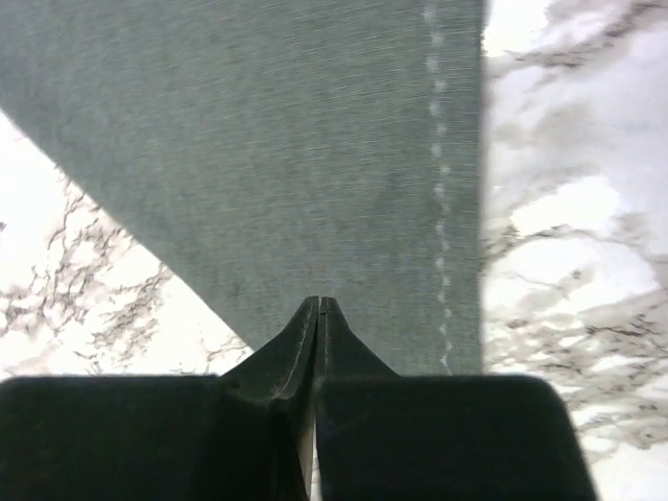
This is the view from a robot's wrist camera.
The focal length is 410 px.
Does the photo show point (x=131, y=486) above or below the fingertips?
below

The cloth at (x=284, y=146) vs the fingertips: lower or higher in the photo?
higher

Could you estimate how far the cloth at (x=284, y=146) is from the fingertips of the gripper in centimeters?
13 cm

